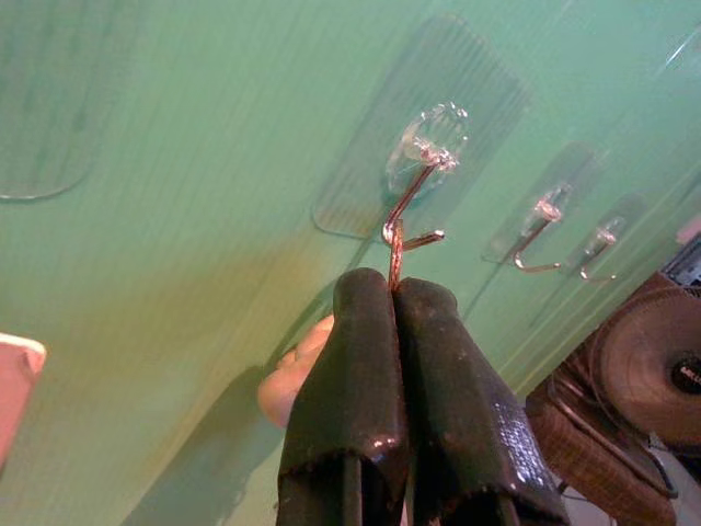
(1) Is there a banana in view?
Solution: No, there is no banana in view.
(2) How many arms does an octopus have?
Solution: Eight
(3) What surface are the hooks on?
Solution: A green, finely ridged panel
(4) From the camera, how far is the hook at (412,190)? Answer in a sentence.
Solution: It's about 12.3 cm away.
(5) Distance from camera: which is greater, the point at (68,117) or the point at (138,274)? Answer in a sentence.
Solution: The point at (138,274) is the farther one.
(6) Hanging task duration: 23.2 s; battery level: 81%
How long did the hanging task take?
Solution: 23.2 s
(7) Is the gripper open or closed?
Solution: Closed, pinching something thin
